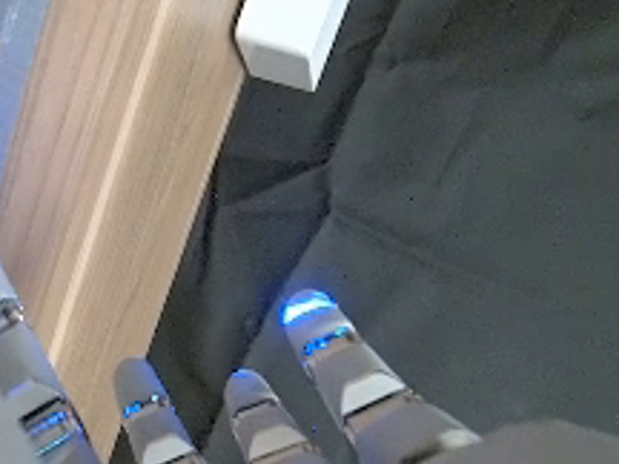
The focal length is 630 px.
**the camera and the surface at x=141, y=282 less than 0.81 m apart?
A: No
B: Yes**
B

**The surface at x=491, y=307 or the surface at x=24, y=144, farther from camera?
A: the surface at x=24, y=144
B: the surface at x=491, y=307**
B

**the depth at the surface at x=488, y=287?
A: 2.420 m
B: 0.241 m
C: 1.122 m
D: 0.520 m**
D

